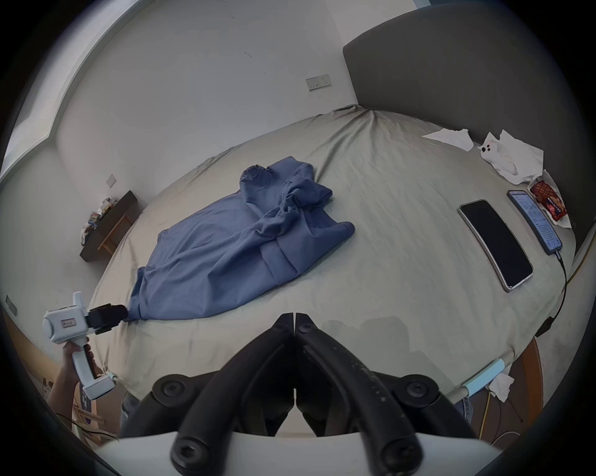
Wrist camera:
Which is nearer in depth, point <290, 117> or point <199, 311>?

Point <199, 311>.

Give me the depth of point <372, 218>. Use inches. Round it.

10 inches.

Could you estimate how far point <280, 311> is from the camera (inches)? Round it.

8 inches.

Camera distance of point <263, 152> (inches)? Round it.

30 inches.

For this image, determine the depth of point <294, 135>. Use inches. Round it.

32 inches.

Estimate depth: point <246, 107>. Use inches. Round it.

40 inches.

